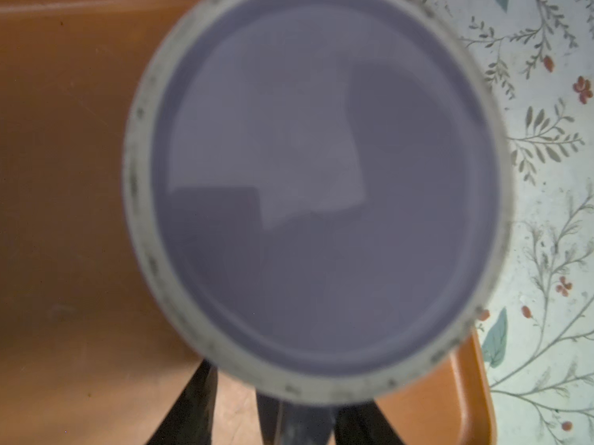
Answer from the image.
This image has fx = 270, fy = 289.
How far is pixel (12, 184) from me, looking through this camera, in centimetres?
10.2
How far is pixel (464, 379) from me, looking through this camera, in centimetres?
15.7
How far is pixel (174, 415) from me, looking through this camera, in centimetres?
6.5
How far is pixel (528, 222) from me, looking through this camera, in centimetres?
18.0
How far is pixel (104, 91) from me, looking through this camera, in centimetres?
11.3
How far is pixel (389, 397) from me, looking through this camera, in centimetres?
14.6
